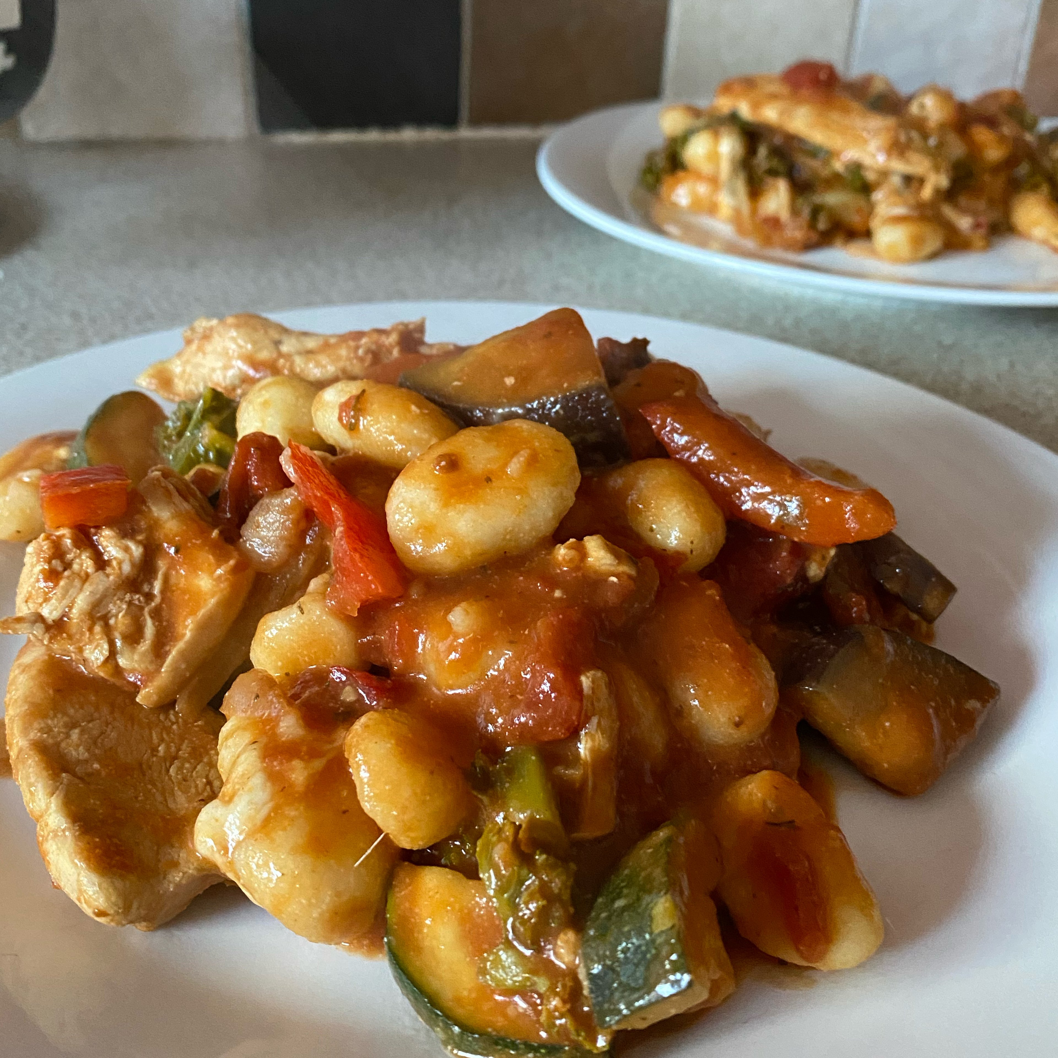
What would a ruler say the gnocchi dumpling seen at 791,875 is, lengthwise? 3.2 centimeters
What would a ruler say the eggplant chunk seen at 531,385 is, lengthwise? 3.7 centimeters
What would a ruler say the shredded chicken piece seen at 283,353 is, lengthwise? 6.5 centimeters
